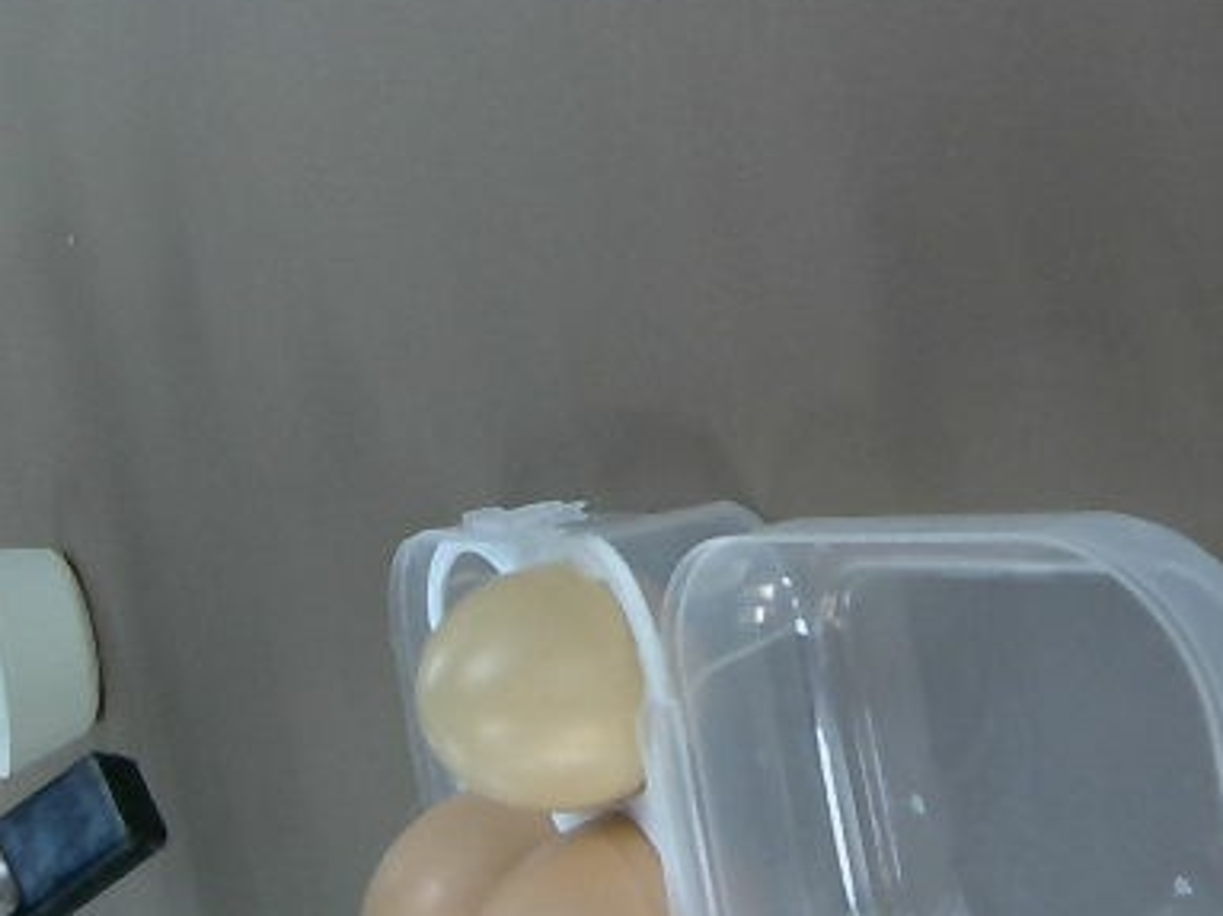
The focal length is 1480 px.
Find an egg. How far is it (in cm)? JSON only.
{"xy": [528, 668], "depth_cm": 24.5}
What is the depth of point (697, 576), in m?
0.234
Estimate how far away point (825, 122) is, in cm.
24.4
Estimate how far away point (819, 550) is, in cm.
23.0
